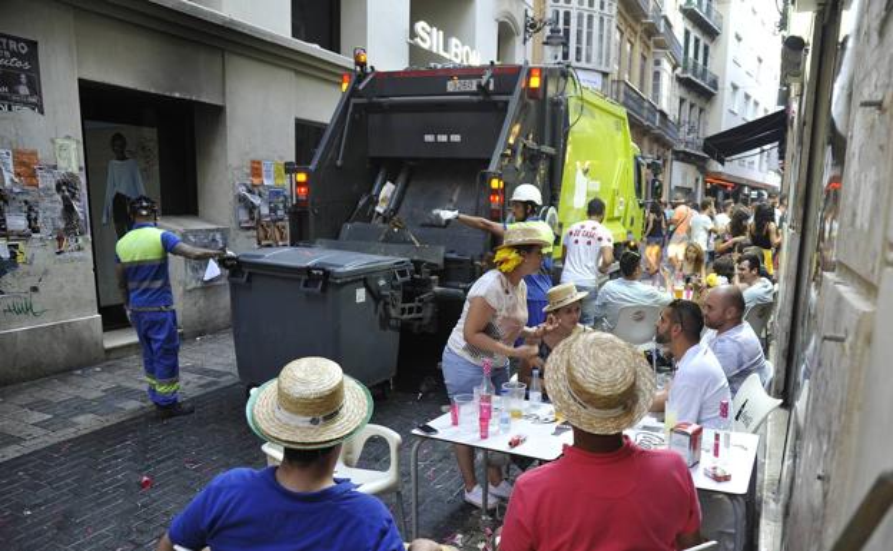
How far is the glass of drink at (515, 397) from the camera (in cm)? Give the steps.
Endpoints: (514, 381), (514, 419)
Real span ≈ 19.7 cm
Span in the image = 419 − 381 = 38 px
Focal length ≈ 660 px
Distance from the camera = focal length × real span / span in the image = 660 × 19.7 / 38 = 342.2 cm
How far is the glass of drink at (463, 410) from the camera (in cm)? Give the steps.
Endpoints: (463, 394), (469, 431)
Real span ≈ 19.6 cm
Span in the image = √((469 − 463)² + (431 − 394)²) = 37 px
Distance from the camera = focal length × real span / span in the image = 660 × 19.6 / 37 = 349.6 cm
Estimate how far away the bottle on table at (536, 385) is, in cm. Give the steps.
Endpoints: (535, 368), (535, 402)
Real span ≈ 18.4 cm
Span in the image = 402 − 368 = 34 px
Distance from the camera = focal length × real span / span in the image = 660 × 18.4 / 34 = 357.2 cm
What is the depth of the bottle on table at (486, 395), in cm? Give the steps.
Endpoints: (487, 360), (484, 439)
Real span ≈ 38.7 cm
Span in the image = √((487 − 484)² + (439 − 360)²) = 79 px
Distance from the camera = focal length × real span / span in the image = 660 × 38.7 / 79 = 323.3 cm
